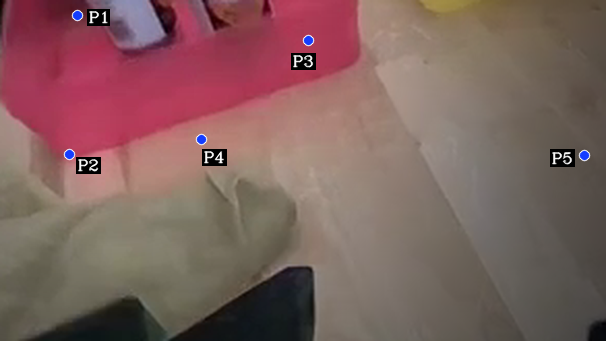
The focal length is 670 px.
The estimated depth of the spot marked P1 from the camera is 632 mm.
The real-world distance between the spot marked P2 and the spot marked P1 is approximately 179 mm.
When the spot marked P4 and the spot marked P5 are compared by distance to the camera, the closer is the spot marked P5.
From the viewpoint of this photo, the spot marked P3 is 484 mm away.
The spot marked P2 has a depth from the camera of 509 mm.
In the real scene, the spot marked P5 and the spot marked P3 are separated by 208 mm, point to point.
